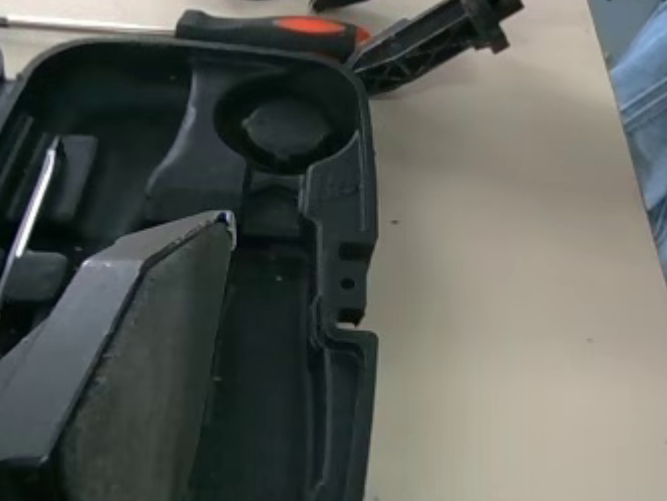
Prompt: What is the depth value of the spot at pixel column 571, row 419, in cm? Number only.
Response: 26.4

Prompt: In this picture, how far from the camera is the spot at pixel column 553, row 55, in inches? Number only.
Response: 15.4

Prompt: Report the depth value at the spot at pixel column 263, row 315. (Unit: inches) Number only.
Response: 10.8

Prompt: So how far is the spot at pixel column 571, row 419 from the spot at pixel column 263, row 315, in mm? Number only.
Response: 110

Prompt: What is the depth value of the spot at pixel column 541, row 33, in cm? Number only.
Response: 40.3

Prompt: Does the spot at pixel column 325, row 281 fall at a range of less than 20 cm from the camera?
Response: no

